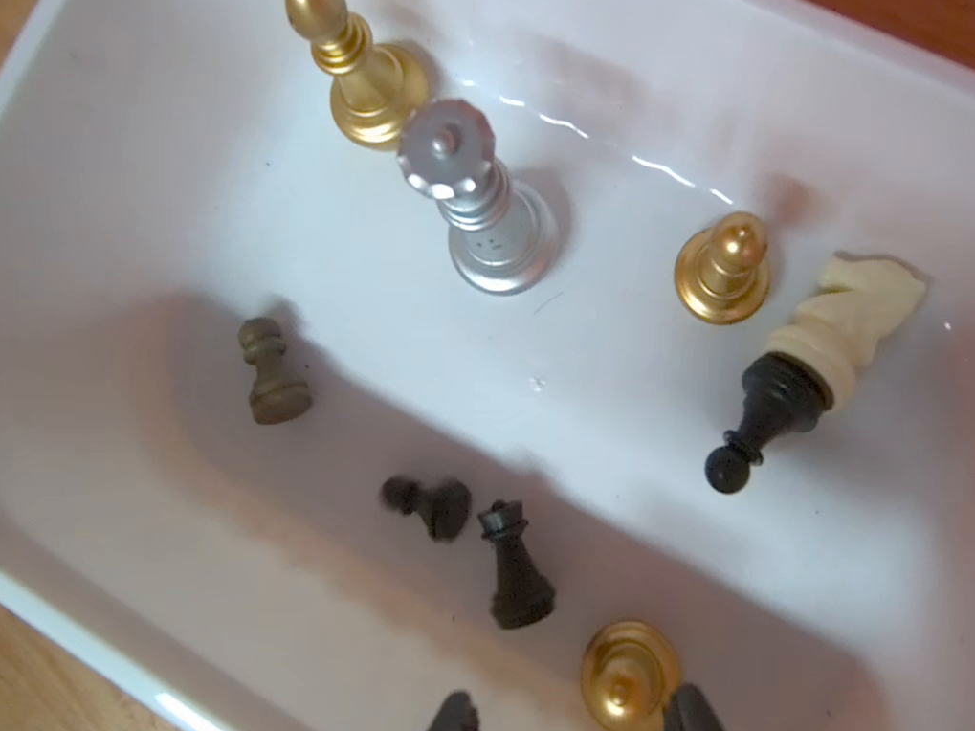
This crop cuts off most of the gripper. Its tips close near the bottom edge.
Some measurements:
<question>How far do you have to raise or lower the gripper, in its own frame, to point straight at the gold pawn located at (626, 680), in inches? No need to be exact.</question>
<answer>For the arm to point straight at the gold pawn located at (626, 680), its up/down shift in the gripper's own frame is 2 inches down.</answer>
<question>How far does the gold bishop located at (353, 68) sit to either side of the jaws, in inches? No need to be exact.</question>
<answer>It comes to 2 inches to the left.</answer>
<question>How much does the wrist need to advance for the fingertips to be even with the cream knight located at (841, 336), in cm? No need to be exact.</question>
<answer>The cream knight located at (841, 336): 8 centimeters.</answer>
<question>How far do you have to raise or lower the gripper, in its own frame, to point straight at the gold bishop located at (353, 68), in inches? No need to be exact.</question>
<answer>In the gripper's own frame, the vertical correction needed to align with the gold bishop located at (353, 68) is 3 inches up.</answer>
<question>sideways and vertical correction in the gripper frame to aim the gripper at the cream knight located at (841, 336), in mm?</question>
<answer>It's 65 millimeters to the right and 21 millimeters up in the gripper's frame.</answer>
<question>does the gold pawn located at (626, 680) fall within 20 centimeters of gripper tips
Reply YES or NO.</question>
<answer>YES.</answer>
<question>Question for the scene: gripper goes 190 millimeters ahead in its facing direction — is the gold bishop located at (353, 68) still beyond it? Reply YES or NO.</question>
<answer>NO.</answer>
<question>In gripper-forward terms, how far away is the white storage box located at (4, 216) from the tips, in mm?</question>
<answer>Looks like 82 millimeters.</answer>
